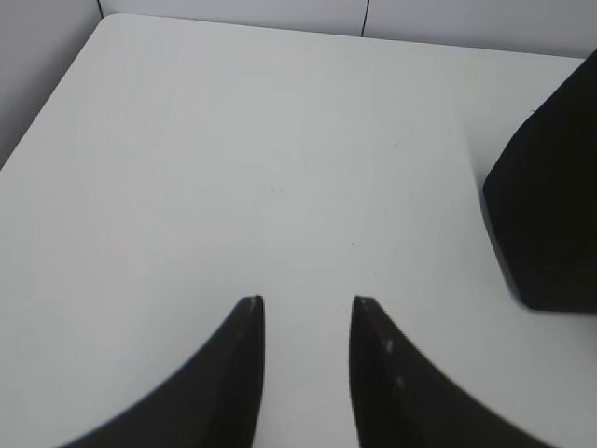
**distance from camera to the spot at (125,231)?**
Approximately 388 mm.

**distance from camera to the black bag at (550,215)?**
Approximately 358 mm.

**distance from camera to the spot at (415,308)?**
Approximately 366 mm.

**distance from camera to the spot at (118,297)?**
Approximately 346 mm.

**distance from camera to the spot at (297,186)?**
Approximately 447 mm.

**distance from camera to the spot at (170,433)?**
Approximately 63 mm.

